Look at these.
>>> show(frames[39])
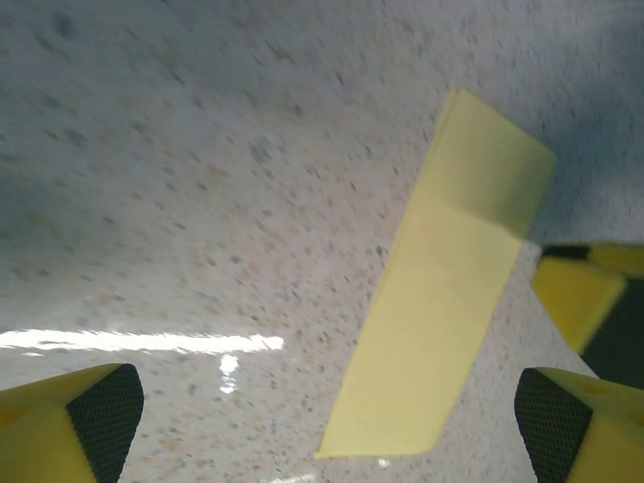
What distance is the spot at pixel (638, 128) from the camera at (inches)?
10.6 inches

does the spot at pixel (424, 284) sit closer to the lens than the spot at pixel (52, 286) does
no

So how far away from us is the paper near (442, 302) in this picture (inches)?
8.4 inches

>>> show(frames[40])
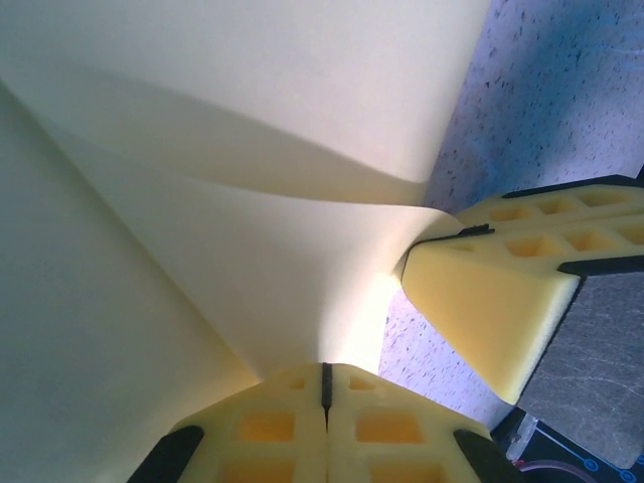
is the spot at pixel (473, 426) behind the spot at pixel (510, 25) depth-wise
no

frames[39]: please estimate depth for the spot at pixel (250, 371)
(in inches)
6.4 inches

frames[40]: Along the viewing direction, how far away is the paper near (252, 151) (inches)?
2.6 inches

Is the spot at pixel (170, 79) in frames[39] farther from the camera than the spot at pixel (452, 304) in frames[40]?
yes

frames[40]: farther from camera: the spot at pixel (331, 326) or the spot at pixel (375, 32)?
the spot at pixel (331, 326)

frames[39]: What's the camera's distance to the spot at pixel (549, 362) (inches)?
11.9 inches

